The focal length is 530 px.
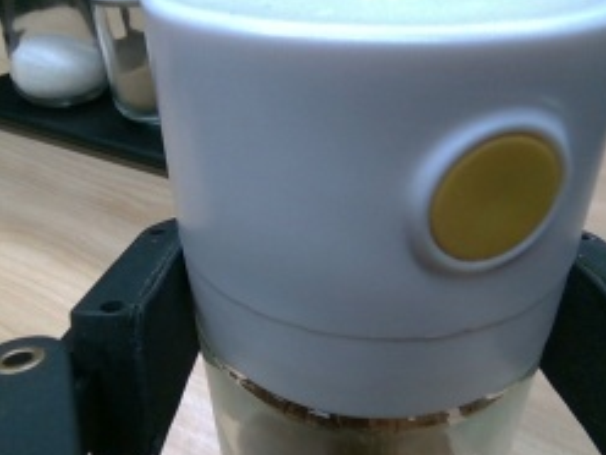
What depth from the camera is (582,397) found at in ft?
0.25

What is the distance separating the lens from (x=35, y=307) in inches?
8.86

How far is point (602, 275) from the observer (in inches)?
2.87

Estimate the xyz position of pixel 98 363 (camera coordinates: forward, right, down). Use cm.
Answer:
(6.7, -2.5, 1.7)

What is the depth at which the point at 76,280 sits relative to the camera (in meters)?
0.24

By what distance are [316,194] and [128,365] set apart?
0.04 metres

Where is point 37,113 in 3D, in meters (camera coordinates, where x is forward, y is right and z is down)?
(0.369, -0.183, -0.079)

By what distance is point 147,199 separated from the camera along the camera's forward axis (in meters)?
0.30

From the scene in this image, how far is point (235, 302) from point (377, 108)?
31 millimetres

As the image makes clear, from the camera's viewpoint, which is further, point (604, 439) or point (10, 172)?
point (10, 172)

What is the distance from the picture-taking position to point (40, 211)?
0.939 ft

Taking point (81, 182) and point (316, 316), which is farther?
point (81, 182)

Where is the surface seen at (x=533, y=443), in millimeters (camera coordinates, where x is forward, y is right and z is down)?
(168, 73, 69)

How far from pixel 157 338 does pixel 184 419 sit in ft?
0.39

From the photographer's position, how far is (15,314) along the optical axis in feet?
0.73

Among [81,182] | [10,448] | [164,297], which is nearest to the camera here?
[10,448]

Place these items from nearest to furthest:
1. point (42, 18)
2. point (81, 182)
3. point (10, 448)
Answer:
point (10, 448) → point (81, 182) → point (42, 18)

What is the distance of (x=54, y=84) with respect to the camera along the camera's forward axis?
367 millimetres

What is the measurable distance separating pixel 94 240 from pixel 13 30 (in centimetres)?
18.7

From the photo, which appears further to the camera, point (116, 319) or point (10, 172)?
point (10, 172)

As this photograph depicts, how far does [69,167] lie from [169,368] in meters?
0.29

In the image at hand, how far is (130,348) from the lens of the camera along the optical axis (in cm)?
6.6

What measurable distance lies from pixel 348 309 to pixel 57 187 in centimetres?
29.3
